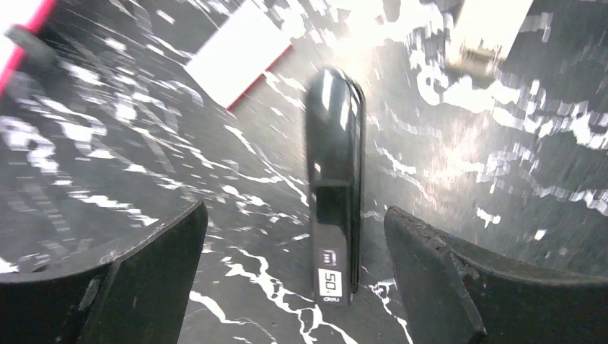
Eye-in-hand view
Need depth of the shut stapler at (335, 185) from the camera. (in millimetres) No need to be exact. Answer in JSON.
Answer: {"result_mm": 182}
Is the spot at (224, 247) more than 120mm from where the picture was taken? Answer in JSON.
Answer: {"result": true}
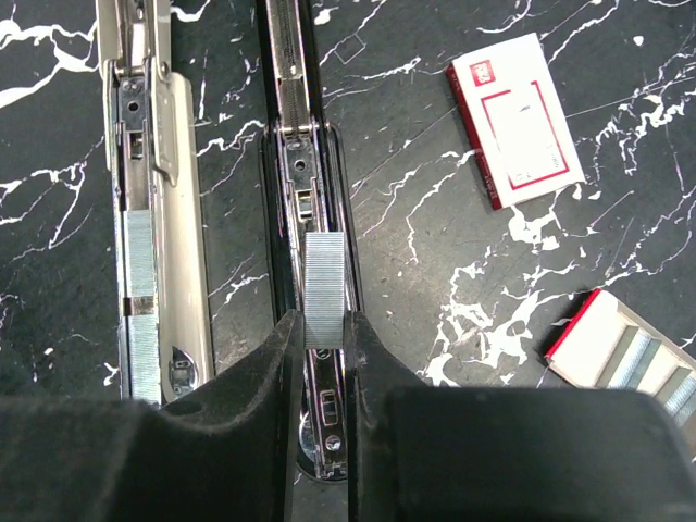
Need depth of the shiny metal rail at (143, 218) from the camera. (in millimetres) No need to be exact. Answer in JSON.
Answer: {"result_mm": 184}
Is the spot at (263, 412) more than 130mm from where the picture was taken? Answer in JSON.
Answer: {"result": false}
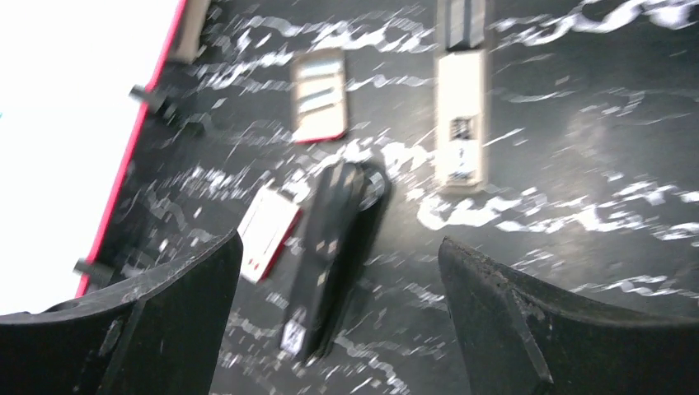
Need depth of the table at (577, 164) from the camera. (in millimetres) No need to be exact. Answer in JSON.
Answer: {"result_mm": 236}
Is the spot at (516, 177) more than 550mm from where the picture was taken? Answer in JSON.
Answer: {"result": false}
